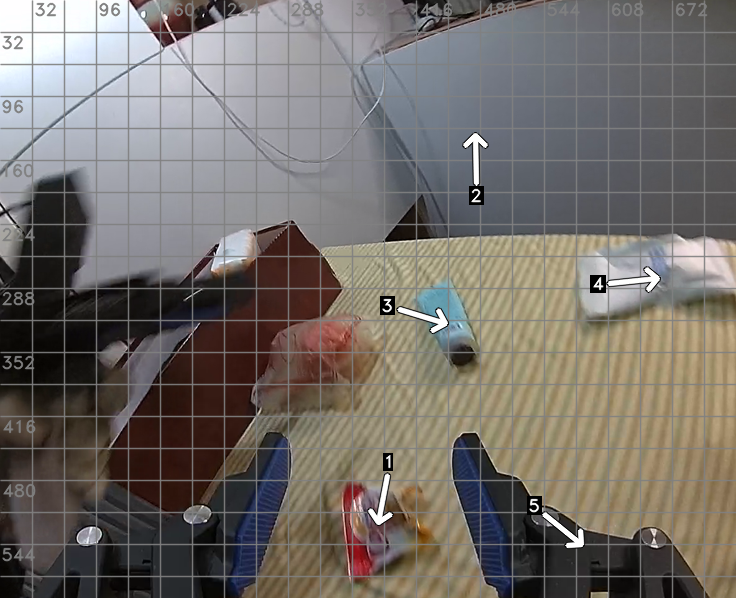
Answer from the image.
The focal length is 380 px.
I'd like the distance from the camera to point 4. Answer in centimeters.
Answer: 20.8 cm
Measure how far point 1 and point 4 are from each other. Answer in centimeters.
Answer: 23.9 cm
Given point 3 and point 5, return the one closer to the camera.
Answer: point 5
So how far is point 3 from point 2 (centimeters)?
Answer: 49.2 cm
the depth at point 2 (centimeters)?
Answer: 63.0 cm
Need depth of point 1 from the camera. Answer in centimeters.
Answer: 18.7 cm
